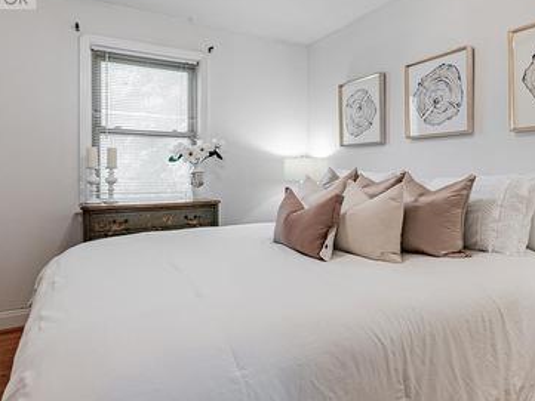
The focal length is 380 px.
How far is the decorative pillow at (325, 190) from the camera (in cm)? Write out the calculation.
Endpoints: (301, 199), (356, 176)
True span ≈ 38.3 cm
Apparent span = √((356 − 301)² + (199 − 176)²) = 60 px
Distance from the camera = focal length × true span / apparent span = 380 × 38.3 / 60 = 242.6 cm
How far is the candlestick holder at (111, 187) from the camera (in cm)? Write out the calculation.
Endpoints: (113, 168), (108, 202)
True span ≈ 28.5 cm
Apparent span = √((113 − 108)² + (202 − 168)²) = 34 px
Distance from the camera = focal length × true span / apparent span = 380 × 28.5 / 34 = 318.5 cm
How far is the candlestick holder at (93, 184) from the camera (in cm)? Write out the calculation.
Endpoints: (92, 167), (93, 201)
True span ≈ 28.3 cm
Apparent span = √((93 − 92)² + (201 − 167)²) = 34 px
Distance from the camera = focal length × true span / apparent span = 380 × 28.3 / 34 = 316.3 cm
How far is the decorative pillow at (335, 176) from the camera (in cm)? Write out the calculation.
Endpoints: (320, 182), (358, 174)
True span ≈ 28.8 cm
Apparent span = √((358 − 320)² + (182 − 174)²) = 39 px
Distance from the camera = focal length × true span / apparent span = 380 × 28.8 / 39 = 280.6 cm
